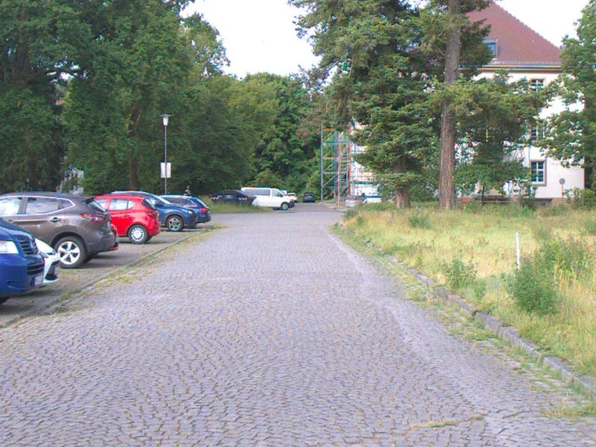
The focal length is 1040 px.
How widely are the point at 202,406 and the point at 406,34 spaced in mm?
48274

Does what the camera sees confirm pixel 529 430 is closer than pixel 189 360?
Yes

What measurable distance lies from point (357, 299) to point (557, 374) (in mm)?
6736

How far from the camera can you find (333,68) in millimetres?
59648

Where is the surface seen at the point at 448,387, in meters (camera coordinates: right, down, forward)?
(1.23, 1.27, 8.40)

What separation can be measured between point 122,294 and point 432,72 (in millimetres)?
43481

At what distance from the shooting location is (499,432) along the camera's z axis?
22.4 feet

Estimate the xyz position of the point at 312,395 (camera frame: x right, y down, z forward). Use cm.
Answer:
(11, 125, 800)

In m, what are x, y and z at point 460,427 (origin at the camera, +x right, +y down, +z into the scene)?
(1.12, 1.34, 7.13)

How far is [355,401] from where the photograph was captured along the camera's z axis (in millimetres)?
7785

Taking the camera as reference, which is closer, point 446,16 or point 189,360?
point 189,360

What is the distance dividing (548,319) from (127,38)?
54.7 metres

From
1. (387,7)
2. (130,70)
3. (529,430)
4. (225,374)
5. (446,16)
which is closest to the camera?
(529,430)

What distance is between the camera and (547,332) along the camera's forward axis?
10.4 meters

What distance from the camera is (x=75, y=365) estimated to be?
974 centimetres

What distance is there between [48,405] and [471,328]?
620cm

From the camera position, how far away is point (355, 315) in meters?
13.5

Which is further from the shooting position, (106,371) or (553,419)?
(106,371)

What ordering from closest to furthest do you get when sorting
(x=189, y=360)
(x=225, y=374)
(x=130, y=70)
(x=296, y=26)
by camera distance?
(x=225, y=374), (x=189, y=360), (x=296, y=26), (x=130, y=70)

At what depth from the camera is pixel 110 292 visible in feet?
58.7

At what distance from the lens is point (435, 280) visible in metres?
18.2

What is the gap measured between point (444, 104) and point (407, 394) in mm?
44489

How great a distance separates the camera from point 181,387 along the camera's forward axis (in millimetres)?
8361
